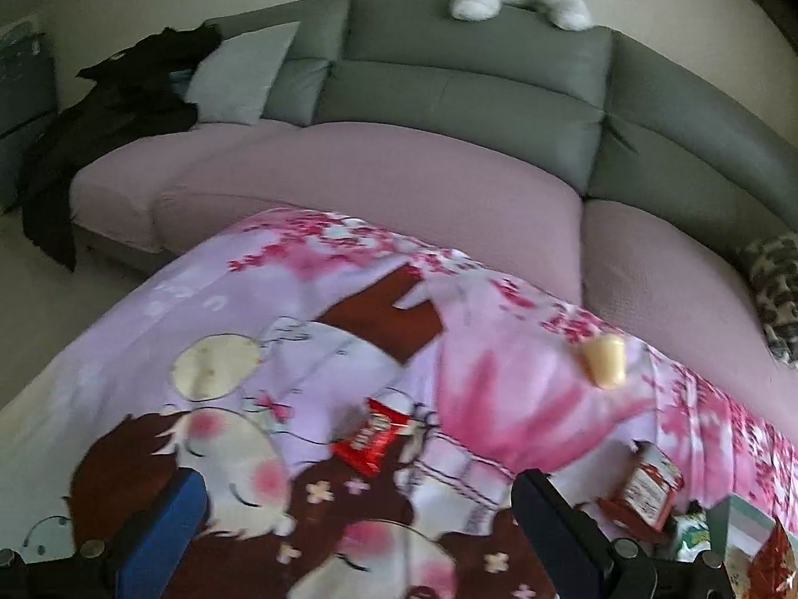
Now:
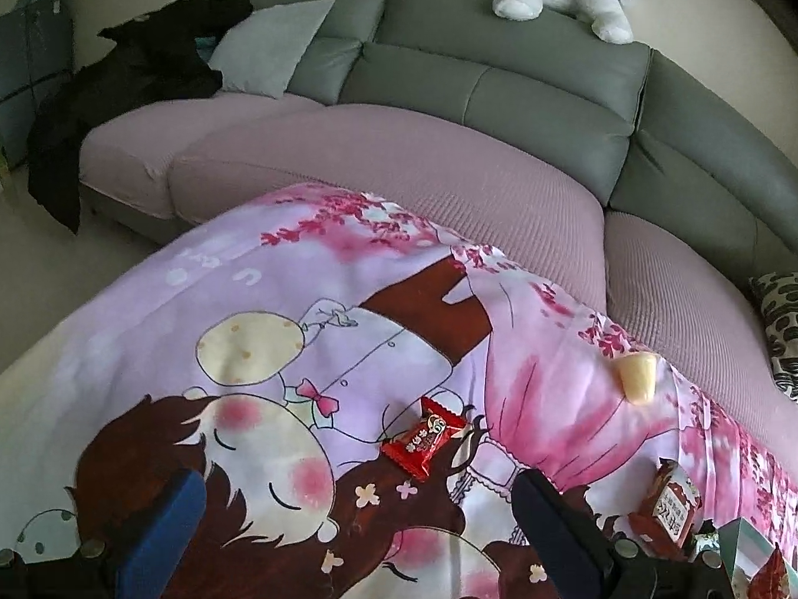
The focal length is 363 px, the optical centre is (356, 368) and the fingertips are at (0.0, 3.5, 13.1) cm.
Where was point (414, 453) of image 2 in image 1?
[361, 451]
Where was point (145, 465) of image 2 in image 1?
[128, 474]
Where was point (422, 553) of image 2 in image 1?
[373, 544]
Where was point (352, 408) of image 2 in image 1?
[305, 413]
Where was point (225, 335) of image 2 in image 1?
[194, 357]
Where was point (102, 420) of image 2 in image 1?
[93, 437]
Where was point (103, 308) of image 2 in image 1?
[92, 340]
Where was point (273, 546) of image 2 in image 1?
[235, 540]
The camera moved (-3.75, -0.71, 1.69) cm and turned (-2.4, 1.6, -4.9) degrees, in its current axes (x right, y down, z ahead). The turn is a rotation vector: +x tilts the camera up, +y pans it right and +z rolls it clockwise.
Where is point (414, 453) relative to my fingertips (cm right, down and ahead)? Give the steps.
Same point in image 1: (361, 451)
Lens distortion: small
With the camera's turn undone = (361, 451) rotated by (2.4, -1.6, 4.9) degrees = (344, 435)
Disparity in x = 344 - 414 = -70 px
Pixels from centre = 344 - 356 = -12 px
Depth = (focal length · move right - pixels from centre · move ahead) / disparity = (363 · (-3.75) - (-12) · 1.69) / (-70) = (-1361.25 - (-20.28)) / (-70) = -1340.97 / (-70) = 19.2 cm
Right of the camera ≈ 3.2 cm
Down from the camera ≈ 4.6 cm
From the fingertips = (right, down, depth) - fingertips = (3.2, 4.6, 19.2) - (0.0, 3.5, 13.1) = (3.2, 1.1, 6.1) cm
Between the fingers? no
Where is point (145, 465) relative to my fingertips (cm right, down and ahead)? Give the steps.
Same point in image 1: (128, 474)
Lens distortion: too large to triangulate
Estimated depth ≈ 16.8 cm
Right of the camera ≈ -11.4 cm
Down from the camera ≈ 5.3 cm
From the fingertips = (right, down, depth) - fingertips = (-11.4, 5.3, 16.8) - (0.0, 3.5, 13.1) = (-11.4, 1.8, 3.7) cm
Between the fingers? no
